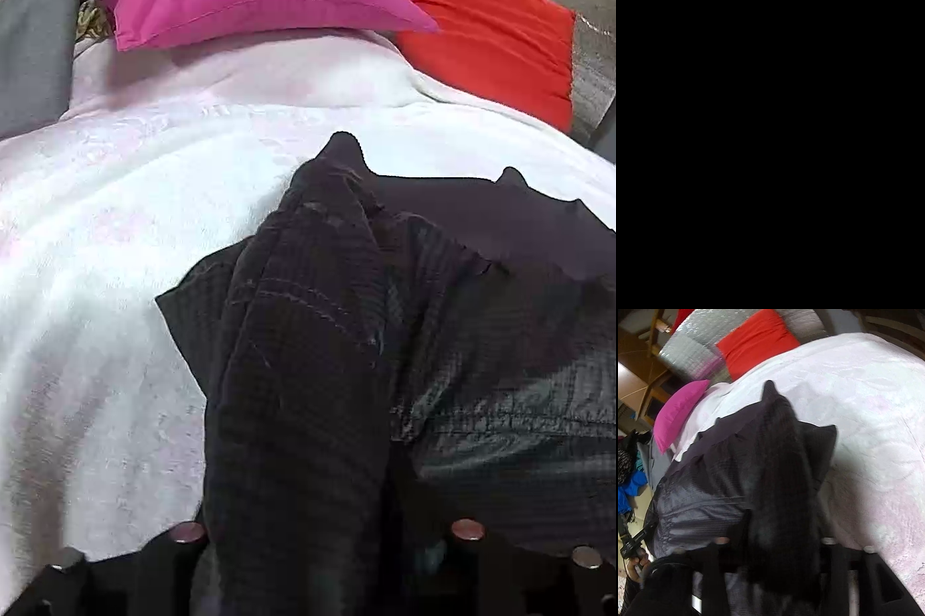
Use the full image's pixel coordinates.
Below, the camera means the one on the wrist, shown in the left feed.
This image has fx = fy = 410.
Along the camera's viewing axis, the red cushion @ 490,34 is 59 centimetres out.
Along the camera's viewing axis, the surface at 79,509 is 11 centimetres out.
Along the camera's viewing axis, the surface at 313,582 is 7 centimetres out.
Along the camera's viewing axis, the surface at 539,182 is 37 centimetres out.
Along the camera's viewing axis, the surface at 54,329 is 16 centimetres out.
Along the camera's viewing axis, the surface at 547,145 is 47 centimetres out.
